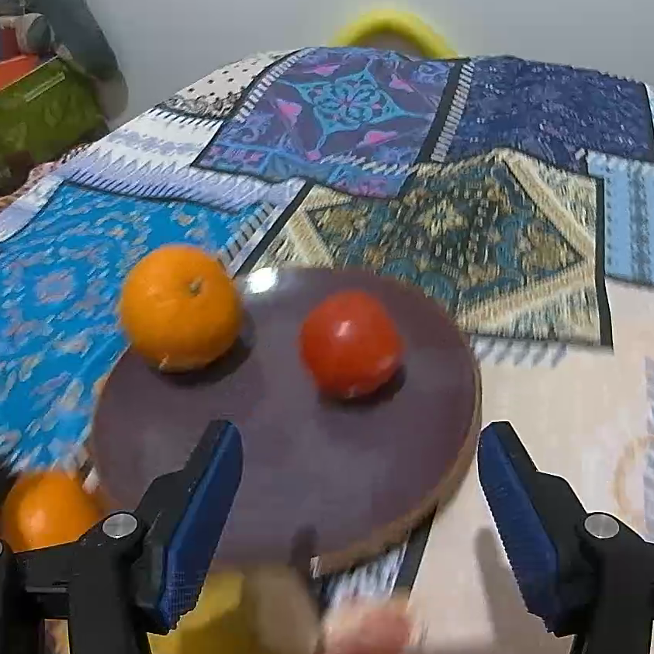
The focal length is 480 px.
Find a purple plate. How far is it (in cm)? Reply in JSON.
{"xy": [293, 461], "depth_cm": 21.2}
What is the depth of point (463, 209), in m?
0.324
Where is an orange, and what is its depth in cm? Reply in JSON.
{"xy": [181, 306], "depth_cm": 22.6}
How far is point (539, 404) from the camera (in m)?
0.221
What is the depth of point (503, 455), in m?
0.098
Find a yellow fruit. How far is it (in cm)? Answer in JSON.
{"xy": [223, 631], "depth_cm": 12.0}
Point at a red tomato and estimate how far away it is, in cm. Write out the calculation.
Pixel: (348, 353)
Opposite edges: (324, 299), (377, 392)
Span in the image = sqrt((377 - 324)**2 + (392 - 299)**2) = 107 px
Actual span ~ 5.0 cm
Depth = focal length * actual span / span in the image = 480 * 5.0 / 107 = 22.4 cm
